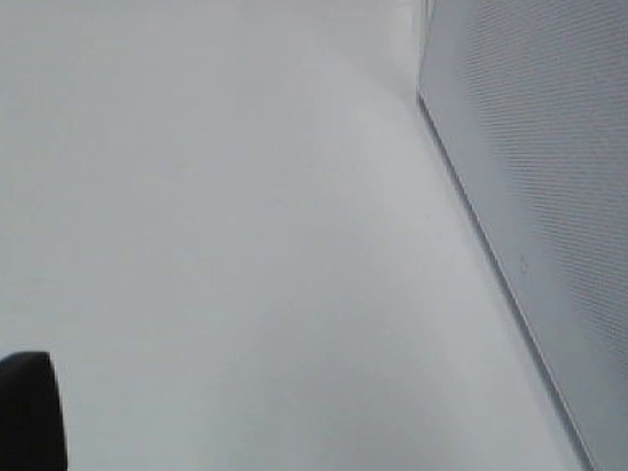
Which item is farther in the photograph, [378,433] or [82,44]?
[82,44]

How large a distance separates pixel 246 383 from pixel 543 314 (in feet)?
0.490

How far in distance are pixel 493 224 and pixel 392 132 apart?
10.0cm

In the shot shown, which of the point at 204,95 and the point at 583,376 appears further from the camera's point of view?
the point at 204,95

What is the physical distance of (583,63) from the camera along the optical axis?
1.031 feet

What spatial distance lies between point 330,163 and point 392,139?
46 millimetres

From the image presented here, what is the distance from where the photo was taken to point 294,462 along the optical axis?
0.359 metres

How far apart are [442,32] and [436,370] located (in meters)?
0.200

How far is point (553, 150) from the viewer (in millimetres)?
352

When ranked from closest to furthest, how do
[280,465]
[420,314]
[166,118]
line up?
[280,465] < [420,314] < [166,118]

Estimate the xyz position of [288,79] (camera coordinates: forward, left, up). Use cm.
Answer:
(52.5, 1.7, 10.3)

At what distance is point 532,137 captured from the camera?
1.214 feet

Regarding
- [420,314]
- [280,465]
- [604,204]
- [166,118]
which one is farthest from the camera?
[166,118]

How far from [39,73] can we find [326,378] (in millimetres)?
282

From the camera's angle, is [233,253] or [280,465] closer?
[280,465]

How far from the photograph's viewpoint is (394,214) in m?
0.454

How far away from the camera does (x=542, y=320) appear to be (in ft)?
1.290

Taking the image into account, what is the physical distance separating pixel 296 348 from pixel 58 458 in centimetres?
27.4

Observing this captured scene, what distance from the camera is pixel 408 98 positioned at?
0.519 m

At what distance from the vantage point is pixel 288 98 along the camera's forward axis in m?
0.514

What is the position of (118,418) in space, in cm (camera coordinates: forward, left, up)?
(37.0, 8.7, -8.2)

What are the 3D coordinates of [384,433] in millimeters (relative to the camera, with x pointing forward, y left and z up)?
(369, -33, -91)

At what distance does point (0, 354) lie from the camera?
38.7cm
